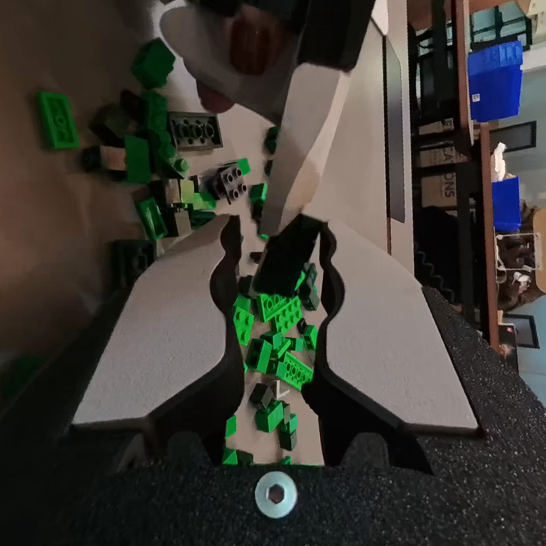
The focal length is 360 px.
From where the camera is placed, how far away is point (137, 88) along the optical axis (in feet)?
0.438

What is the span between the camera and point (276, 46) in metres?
0.097

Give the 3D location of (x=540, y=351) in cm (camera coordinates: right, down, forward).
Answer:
(239.7, 68.4, 321.6)

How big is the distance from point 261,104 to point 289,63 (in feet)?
0.046

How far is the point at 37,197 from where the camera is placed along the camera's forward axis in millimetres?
105

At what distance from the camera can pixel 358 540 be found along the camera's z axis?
0.048m

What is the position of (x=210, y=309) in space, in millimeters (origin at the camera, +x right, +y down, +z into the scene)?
(-15, 8, 86)

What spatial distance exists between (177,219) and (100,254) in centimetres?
3.2

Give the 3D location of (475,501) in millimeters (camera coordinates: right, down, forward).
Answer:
(30, 33, 54)

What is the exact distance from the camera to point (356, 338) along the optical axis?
0.079 metres

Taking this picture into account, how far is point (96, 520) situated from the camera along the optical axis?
5.0 cm

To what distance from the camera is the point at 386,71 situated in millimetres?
464

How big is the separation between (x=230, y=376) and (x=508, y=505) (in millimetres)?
49

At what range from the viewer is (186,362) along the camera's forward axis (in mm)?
74

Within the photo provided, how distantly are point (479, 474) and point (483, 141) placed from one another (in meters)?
1.754

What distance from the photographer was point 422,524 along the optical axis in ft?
0.160
